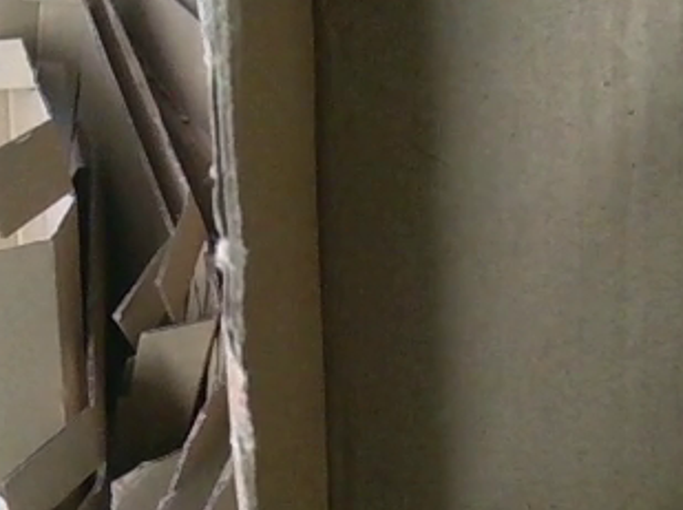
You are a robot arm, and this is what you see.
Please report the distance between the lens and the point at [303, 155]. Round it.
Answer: approx. 0.11 m
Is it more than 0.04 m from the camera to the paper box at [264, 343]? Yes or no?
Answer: yes
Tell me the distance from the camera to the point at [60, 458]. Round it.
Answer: approx. 0.27 m
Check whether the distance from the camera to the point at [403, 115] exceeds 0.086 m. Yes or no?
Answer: yes
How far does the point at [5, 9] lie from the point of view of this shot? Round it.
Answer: approx. 0.47 m
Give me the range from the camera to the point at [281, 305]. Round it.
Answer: approx. 0.09 m
